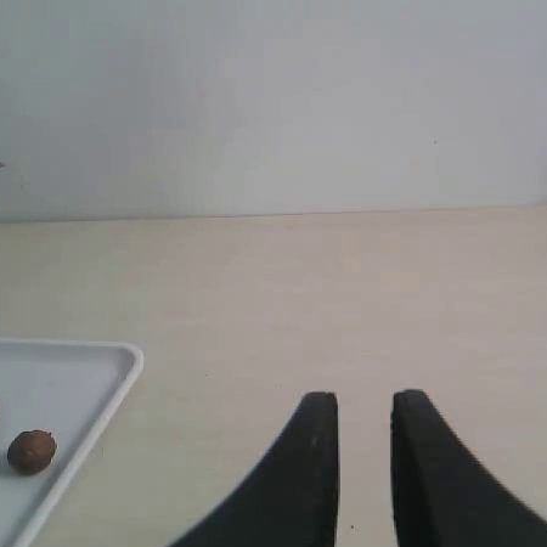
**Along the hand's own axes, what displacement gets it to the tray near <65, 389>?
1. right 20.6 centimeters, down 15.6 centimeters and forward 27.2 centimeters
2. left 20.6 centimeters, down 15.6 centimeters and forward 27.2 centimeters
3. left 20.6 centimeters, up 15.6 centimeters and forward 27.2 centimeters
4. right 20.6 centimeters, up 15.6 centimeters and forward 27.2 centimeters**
2

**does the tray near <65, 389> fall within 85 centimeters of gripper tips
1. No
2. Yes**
2

